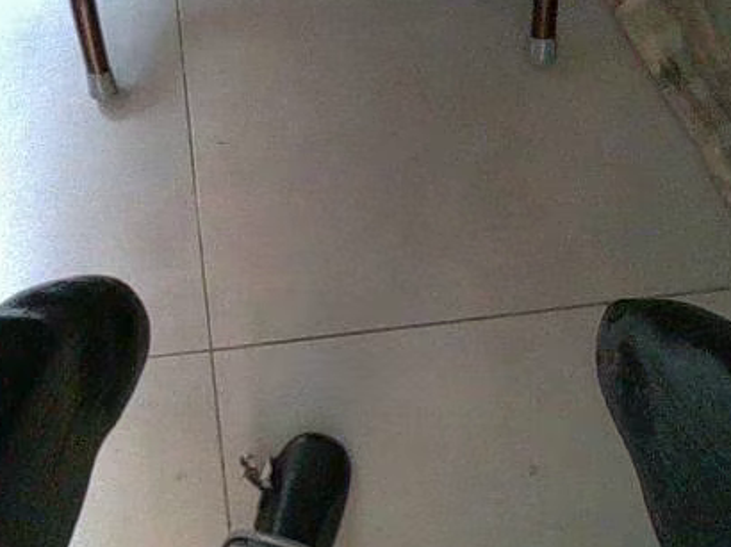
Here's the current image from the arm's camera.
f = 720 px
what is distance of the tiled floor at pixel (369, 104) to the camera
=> 64.7 cm
